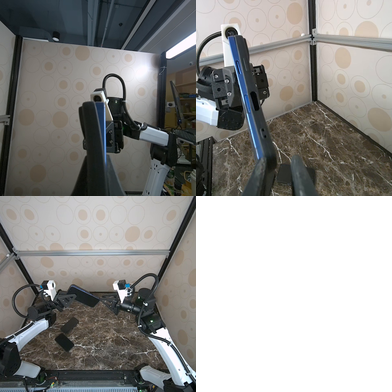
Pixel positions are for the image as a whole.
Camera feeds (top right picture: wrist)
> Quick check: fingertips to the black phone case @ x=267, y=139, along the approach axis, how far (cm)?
1.4 cm more.
